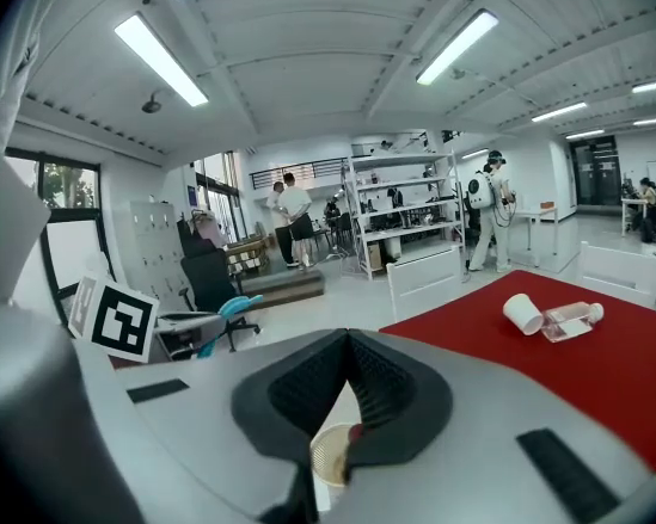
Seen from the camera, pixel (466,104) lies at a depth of 6.5 feet.
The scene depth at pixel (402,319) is 2.3 feet.
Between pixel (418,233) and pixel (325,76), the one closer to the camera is pixel (325,76).
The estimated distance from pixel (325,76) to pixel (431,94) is 6.1 feet.
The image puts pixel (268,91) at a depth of 5.5 feet.
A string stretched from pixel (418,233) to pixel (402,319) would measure 10.3 feet.
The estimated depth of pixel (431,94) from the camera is 6.3 feet.
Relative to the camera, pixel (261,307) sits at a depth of 8.4 feet.
